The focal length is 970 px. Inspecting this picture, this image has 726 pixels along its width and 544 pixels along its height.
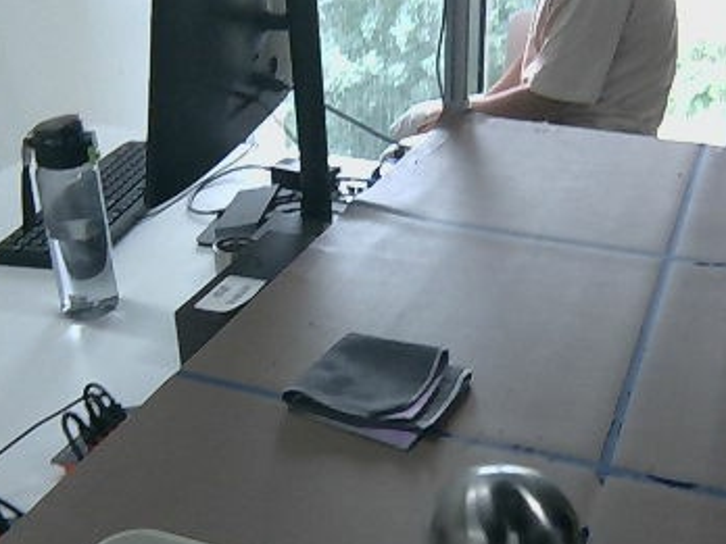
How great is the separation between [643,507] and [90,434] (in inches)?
19.76

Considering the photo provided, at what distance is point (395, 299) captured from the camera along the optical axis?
0.989m

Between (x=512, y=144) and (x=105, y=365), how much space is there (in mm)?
632

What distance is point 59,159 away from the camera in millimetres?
1136

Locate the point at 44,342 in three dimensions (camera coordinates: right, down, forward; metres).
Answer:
(-0.354, 0.080, 1.115)

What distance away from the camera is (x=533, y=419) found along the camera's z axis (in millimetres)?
801

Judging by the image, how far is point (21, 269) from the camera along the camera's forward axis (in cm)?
127.3

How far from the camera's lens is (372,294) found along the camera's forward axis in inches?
39.32

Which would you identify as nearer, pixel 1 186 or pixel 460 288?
pixel 460 288

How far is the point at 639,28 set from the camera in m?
2.019

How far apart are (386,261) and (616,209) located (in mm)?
307

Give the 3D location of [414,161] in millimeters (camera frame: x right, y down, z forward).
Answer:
(69, -148, 1315)

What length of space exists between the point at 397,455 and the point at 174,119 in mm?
528

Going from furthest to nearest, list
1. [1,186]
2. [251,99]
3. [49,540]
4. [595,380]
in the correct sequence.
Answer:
[1,186] > [251,99] > [595,380] > [49,540]

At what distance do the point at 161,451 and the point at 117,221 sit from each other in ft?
2.113

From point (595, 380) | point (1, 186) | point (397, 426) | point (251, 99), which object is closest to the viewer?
point (397, 426)

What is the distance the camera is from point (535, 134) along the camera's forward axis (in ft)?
4.599

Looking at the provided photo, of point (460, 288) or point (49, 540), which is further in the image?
point (460, 288)

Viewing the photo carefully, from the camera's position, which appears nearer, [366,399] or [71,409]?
[366,399]

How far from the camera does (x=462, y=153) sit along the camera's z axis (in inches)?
52.82

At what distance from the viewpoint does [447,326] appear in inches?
36.88

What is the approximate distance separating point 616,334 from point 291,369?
31.1 cm

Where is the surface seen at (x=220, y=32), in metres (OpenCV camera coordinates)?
(-0.167, -0.282, 1.182)
